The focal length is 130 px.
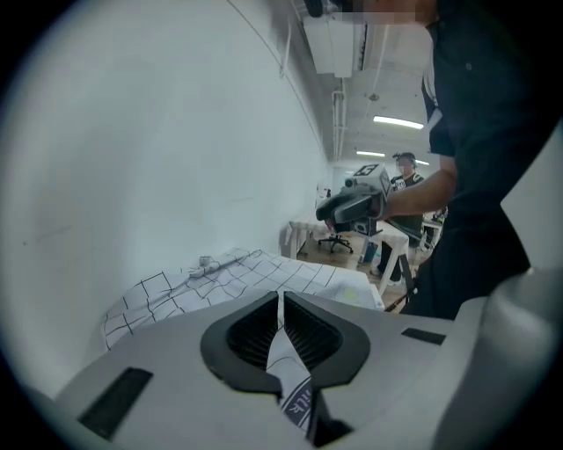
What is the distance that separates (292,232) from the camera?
3.868ft

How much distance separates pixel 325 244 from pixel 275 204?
1.804 meters

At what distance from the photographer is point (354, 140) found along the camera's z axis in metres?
4.037

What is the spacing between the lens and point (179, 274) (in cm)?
33.0

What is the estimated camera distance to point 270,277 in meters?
0.433

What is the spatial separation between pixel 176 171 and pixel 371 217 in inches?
21.70

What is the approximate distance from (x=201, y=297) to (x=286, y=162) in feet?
3.898

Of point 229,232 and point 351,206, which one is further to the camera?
point 229,232

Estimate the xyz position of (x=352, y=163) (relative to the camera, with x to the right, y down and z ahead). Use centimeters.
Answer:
(307.4, -257.0, 476.7)

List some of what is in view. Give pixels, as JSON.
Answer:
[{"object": "cloth", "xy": [294, 401]}]

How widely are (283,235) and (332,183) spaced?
16.187 ft

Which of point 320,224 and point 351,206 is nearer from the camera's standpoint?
point 351,206

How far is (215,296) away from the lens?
1.036 ft

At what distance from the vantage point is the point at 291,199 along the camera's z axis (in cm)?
142.3

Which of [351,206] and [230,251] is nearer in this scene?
[351,206]

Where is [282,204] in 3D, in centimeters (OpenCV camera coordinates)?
(4.5, -19.1, 120.6)

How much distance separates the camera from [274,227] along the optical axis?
111.0 centimetres

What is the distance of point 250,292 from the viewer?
350 millimetres
